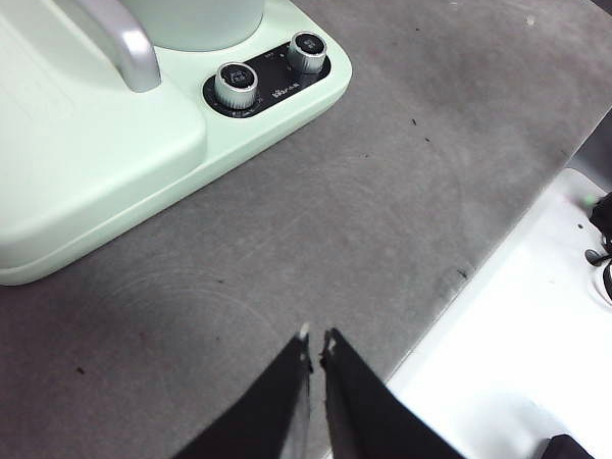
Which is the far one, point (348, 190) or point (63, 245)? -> point (348, 190)
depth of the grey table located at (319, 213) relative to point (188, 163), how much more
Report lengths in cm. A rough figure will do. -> approx. 10 cm
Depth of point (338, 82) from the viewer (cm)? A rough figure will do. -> approx. 42 cm
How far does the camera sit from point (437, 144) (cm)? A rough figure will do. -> approx. 50 cm
